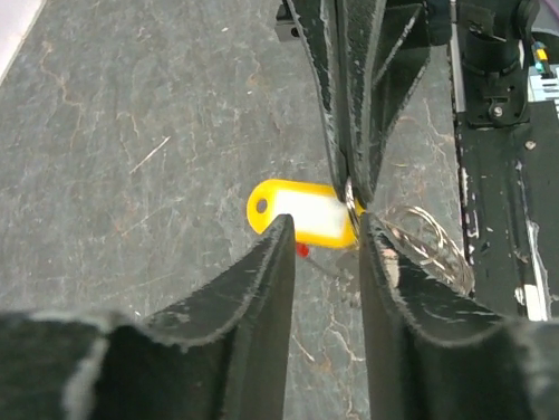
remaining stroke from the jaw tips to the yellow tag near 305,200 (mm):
18
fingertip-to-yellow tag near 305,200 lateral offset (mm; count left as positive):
+7
